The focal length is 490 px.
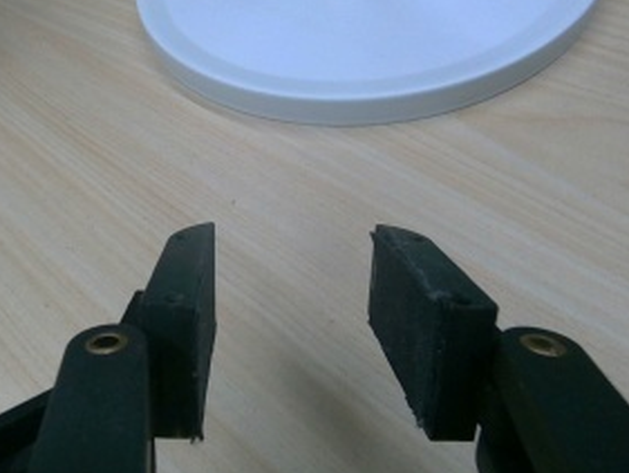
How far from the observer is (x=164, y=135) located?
18.7 centimetres

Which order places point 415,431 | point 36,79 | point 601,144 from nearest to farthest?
point 415,431 < point 601,144 < point 36,79

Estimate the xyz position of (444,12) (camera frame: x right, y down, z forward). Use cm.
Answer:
(5.1, -8.9, 20.0)

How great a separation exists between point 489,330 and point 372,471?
66 mm

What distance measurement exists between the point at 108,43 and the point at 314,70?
0.353 ft

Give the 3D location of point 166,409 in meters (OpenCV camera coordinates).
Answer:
(-0.023, 0.027, 0.074)

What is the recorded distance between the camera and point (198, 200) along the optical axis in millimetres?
169

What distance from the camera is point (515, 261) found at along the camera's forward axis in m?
0.153

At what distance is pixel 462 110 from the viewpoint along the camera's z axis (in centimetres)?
18.5

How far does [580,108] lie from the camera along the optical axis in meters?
0.183

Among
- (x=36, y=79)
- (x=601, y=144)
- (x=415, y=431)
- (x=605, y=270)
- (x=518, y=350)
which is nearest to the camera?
(x=518, y=350)

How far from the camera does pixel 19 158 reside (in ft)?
0.605

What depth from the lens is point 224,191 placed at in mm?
170

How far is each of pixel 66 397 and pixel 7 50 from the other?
236 millimetres

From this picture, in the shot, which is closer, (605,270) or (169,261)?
(169,261)

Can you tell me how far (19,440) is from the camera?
0.061 metres

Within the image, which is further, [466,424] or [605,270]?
[605,270]

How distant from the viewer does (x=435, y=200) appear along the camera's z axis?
6.49 inches

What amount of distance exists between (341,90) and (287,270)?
0.231 ft

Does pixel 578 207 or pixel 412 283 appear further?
pixel 578 207

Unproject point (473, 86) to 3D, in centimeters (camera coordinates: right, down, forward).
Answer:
(5.5, -5.3, 18.0)

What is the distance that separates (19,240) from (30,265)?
0.013m

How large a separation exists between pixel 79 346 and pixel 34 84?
193mm
